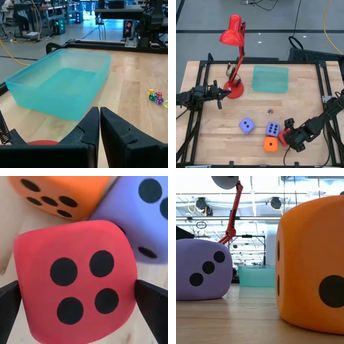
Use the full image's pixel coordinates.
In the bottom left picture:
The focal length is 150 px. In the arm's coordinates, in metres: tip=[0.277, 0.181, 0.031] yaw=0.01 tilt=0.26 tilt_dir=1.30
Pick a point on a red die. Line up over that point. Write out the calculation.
Red die: pixel (76, 281)
Where the gripper would land: (77, 286)
Offset right in the image ~ -0.003 m
Offset up in the image ~ 0.007 m
Image right, in the arm's axes = (cos(yaw), sin(yaw)) = (cos(0.01), sin(0.01)) = (1.000, 0.010)
Image up, in the arm's axes = (-sin(yaw), cos(yaw)) = (-0.010, 1.000)
Move = offset right * image right + offset up * image up = -0.003 * (1.000, 0.010) + 0.007 * (-0.010, 1.000) = (-0.003, 0.007) m
New position = tip + move = (0.277, 0.181) + (-0.003, 0.007) = (0.274, 0.188) m
Distance to move = sqrt((-0.003)**2 + 0.007**2) = 0.008 m
Lined up before moving (within 0.02 m)? 0.008 < 0.02, so yes
